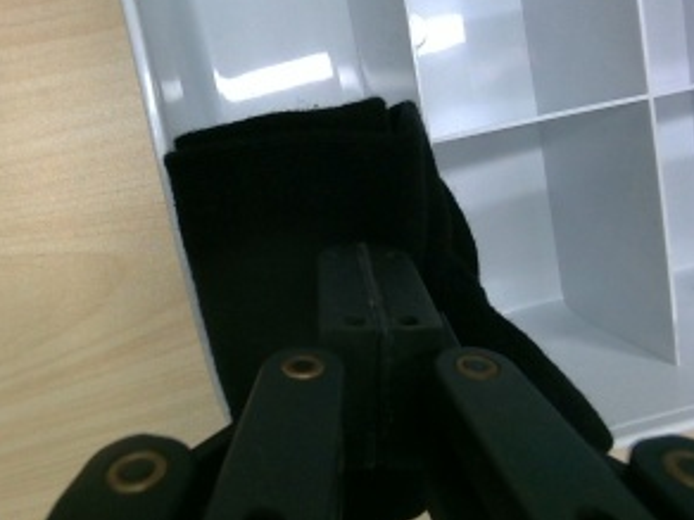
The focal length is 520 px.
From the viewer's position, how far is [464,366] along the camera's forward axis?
0.237 ft

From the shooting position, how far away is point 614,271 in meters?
0.169

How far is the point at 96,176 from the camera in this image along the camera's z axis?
168mm

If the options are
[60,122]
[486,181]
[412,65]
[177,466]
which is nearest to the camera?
[177,466]

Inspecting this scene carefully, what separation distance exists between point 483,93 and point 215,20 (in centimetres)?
9.6

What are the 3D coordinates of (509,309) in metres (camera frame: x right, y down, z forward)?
(0.061, 0.019, 0.200)

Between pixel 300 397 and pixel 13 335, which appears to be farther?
pixel 13 335

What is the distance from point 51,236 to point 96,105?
0.154 feet

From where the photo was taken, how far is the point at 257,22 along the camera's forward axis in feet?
0.553

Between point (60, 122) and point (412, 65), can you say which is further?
point (60, 122)

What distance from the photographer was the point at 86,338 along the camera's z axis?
0.176 meters

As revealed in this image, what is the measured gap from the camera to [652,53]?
0.196 m

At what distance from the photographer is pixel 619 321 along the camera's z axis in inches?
6.78

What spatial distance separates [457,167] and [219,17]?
0.316 feet

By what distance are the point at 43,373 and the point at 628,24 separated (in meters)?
0.210

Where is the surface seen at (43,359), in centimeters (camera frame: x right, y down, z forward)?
(-10.7, 3.5, 17.4)

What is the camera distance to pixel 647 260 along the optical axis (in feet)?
0.501
